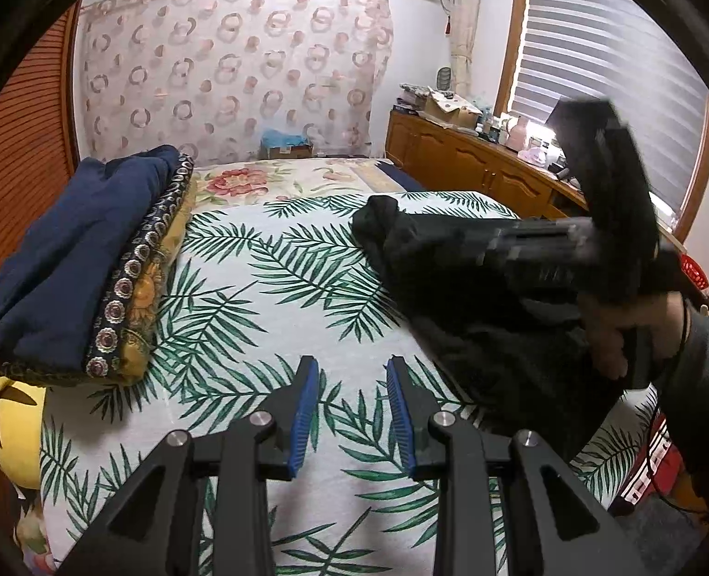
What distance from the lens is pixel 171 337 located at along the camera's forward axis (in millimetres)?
192

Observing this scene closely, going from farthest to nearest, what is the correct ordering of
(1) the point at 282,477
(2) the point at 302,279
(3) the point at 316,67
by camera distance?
(3) the point at 316,67, (2) the point at 302,279, (1) the point at 282,477

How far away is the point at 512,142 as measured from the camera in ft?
4.433

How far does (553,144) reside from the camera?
1.180 metres

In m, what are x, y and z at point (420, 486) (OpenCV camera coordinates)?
(0.040, 0.120, 0.137)

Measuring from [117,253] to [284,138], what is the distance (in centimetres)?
194.8

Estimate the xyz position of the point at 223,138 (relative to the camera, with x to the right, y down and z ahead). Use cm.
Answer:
(-91.1, -104.2, 162.3)

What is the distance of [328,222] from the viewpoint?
348 mm

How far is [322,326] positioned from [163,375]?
13.2cm

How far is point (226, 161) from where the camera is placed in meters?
1.741

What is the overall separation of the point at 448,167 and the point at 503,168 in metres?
0.442

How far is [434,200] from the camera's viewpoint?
445 millimetres

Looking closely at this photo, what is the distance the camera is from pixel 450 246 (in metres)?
0.195

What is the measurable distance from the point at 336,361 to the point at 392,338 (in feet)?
0.162

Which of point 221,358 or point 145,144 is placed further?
point 145,144

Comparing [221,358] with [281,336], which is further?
[281,336]

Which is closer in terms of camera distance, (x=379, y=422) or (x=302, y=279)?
(x=379, y=422)

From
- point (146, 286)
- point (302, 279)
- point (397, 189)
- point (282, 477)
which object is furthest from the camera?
point (397, 189)

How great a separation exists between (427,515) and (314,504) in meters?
0.066

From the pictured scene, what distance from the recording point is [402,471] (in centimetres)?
14.4

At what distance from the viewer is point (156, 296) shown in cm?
18.6

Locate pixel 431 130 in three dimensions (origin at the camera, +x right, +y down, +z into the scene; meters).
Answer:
(0.525, -1.080, 1.672)

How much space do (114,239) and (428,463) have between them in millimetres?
217
